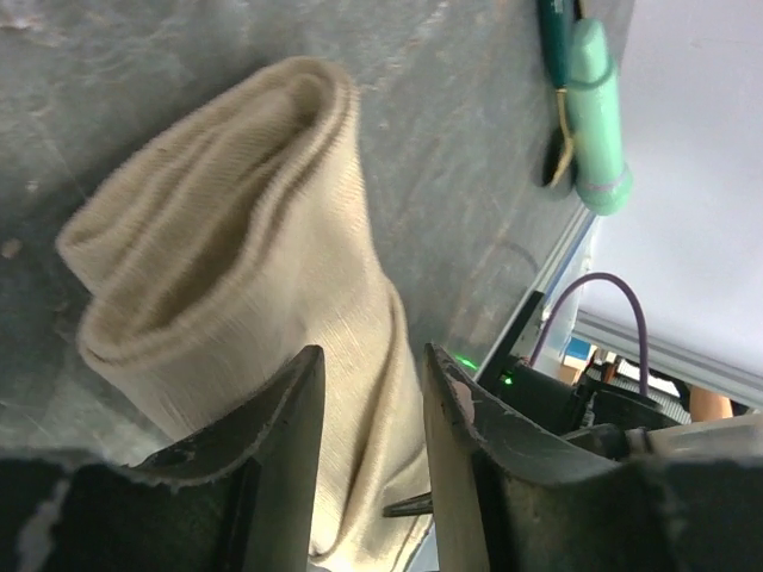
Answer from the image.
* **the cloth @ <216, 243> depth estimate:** 110 millimeters
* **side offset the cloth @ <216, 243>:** left: 33 millimeters
